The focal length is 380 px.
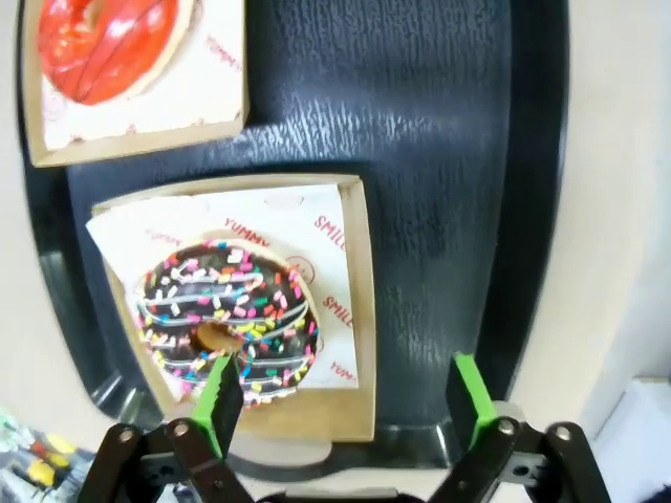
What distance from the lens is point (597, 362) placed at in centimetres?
21.1

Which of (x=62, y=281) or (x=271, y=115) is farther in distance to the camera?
(x=62, y=281)

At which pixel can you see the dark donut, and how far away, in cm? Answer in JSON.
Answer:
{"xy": [225, 320], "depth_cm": 17.3}

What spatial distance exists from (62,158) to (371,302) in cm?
17.9

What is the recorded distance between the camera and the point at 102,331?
0.23 meters

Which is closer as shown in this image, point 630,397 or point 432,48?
point 432,48

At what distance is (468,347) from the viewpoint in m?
0.21

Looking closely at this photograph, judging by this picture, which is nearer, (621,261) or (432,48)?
(432,48)

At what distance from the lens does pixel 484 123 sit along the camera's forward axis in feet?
0.53

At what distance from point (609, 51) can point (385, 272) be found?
0.17m

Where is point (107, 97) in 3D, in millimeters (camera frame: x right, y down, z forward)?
(-106, -75, 142)

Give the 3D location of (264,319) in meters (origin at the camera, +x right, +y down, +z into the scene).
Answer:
(-0.033, 0.027, 0.171)

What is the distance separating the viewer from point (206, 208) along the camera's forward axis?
0.16m

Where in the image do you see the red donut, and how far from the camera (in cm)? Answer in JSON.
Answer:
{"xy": [106, 43], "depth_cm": 12.9}

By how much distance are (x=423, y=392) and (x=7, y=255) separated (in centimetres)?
33.9

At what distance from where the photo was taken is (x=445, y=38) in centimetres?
14.8

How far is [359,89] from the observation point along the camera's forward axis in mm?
163

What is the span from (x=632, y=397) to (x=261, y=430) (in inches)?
68.49

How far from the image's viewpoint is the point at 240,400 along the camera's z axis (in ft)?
0.42
